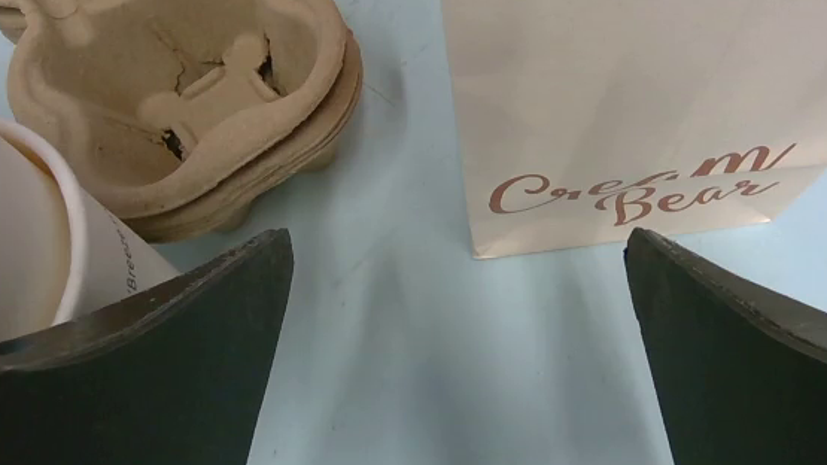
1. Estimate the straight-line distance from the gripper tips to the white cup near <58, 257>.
about 0.085 meters
